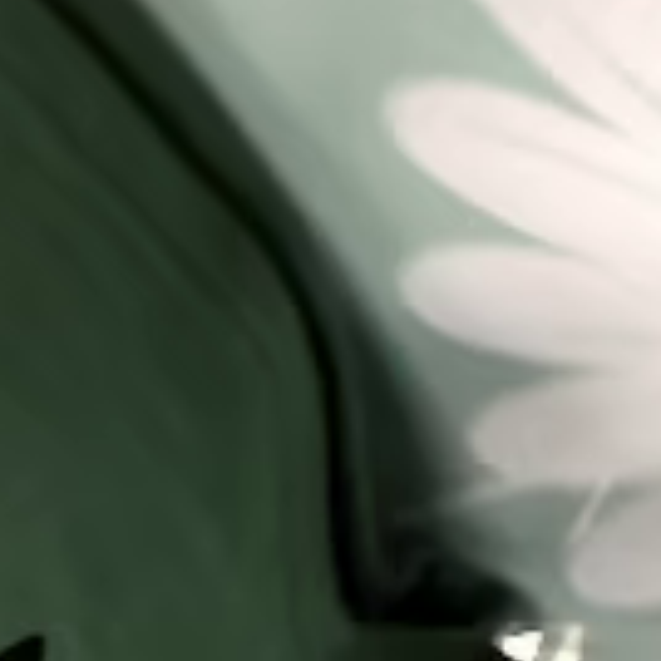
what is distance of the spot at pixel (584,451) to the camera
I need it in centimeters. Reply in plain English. The depth of the spot at pixel (584,451) is 15.2 centimeters.
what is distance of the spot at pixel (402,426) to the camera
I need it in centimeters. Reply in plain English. The depth of the spot at pixel (402,426) is 16.5 centimeters.
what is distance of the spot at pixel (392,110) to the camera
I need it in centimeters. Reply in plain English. The depth of the spot at pixel (392,110) is 14.0 centimeters.
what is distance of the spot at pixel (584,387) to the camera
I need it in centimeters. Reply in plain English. The depth of the spot at pixel (584,387) is 14.6 centimeters.
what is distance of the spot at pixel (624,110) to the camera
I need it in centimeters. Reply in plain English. The depth of the spot at pixel (624,110) is 12.6 centimeters.
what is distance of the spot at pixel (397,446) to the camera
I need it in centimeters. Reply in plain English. The depth of the spot at pixel (397,446) is 16.7 centimeters.
